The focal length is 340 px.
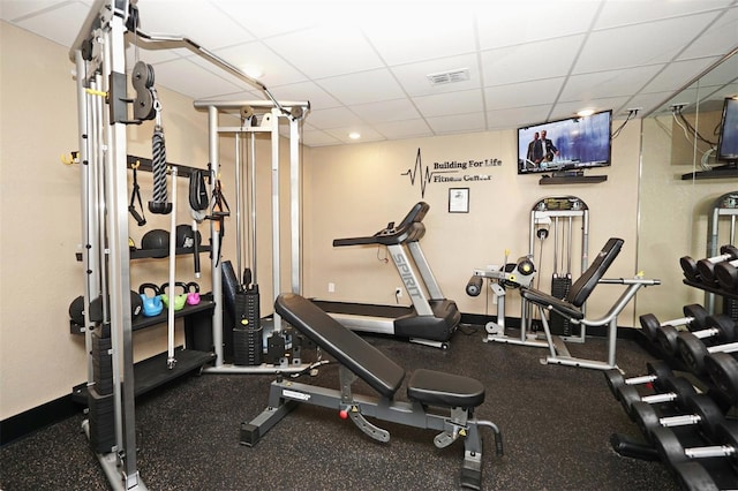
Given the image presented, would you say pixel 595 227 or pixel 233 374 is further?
pixel 595 227

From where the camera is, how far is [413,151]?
4.46m

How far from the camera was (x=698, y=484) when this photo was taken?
1.22m

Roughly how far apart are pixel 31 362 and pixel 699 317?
396cm

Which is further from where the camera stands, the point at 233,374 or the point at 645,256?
the point at 645,256

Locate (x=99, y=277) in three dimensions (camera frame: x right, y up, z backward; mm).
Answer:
(-1445, -170, -1835)

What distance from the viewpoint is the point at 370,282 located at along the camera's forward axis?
477 cm

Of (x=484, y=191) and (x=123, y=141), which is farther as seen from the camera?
(x=484, y=191)

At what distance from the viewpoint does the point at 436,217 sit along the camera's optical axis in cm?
443

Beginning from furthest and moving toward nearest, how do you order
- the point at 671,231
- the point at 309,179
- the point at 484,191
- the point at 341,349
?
1. the point at 309,179
2. the point at 484,191
3. the point at 671,231
4. the point at 341,349

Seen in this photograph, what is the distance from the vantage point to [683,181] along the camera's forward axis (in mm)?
3164

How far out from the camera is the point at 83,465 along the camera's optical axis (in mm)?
1761

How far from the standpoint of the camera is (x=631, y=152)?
364 centimetres

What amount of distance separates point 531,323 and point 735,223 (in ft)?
6.40

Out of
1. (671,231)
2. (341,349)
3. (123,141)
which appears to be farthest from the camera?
(671,231)

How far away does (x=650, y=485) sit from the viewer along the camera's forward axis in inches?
64.0

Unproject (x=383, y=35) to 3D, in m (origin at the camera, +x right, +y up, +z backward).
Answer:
(0.09, 1.25, -2.02)

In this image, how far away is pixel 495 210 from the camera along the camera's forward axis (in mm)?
4164

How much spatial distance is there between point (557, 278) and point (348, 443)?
288 centimetres

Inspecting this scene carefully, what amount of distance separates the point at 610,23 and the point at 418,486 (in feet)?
8.69

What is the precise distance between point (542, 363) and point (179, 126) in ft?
12.6

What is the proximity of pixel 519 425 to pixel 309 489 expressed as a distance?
1.33m

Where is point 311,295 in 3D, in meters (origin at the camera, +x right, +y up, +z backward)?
(-0.86, -0.75, -5.14)
